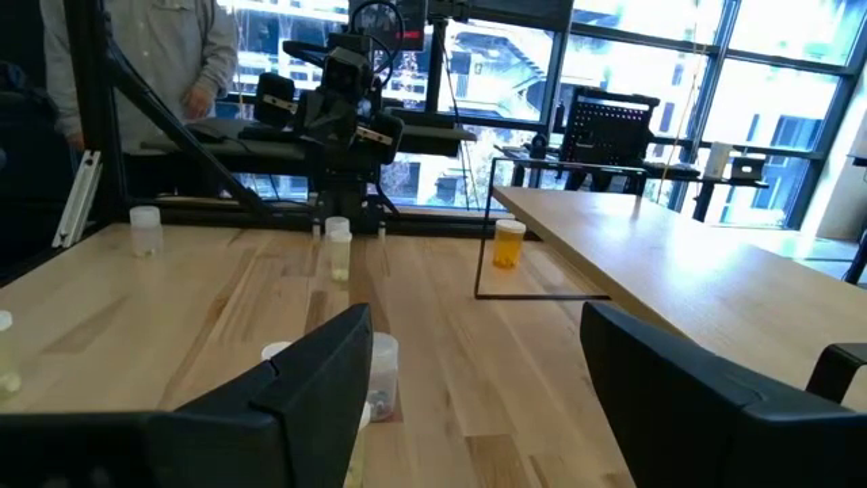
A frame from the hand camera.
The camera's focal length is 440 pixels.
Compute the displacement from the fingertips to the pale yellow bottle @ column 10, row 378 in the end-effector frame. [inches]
Should be 13.0 in to the left, 5.9 in down and 6.7 in forward.
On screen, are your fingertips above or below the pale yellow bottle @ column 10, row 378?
In the photo, the fingertips are above the pale yellow bottle @ column 10, row 378.
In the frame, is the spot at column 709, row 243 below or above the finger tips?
The spot at column 709, row 243 appears above the finger tips in the frame.
